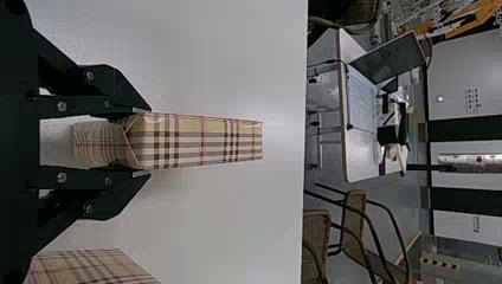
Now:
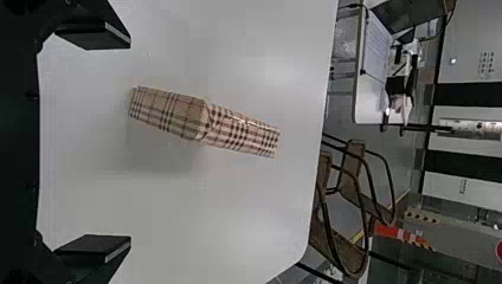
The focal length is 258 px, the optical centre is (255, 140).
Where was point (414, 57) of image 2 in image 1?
[402, 104]
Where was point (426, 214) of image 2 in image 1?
[444, 259]
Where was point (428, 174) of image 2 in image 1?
[436, 213]
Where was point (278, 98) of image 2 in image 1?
[234, 193]
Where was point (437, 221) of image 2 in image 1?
[457, 267]
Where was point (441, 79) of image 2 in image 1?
[431, 117]
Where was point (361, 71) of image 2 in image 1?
[348, 126]
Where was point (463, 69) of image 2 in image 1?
[451, 106]
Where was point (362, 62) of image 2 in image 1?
[348, 116]
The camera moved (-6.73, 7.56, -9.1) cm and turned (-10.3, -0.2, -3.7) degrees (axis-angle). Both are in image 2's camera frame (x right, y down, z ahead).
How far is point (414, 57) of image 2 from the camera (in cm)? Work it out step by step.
In image 1: (402, 104)
Lens distortion: small
With the camera's turn undone = (402, 104) rotated by (10.3, 0.2, 3.7) degrees = (413, 65)
Parallax in y = 65 - 57 = 8 px, too small to triangulate
Depth by eye ≈ 127.1 cm
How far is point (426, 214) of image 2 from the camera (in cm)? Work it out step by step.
In image 1: (444, 259)
Lens distortion: small
With the camera's turn undone = (444, 259) rotated by (10.3, 0.2, 3.7) degrees = (427, 218)
Parallax in y = 218 - 214 = 4 px, too small to triangulate
Depth by eye ≈ 690.2 cm
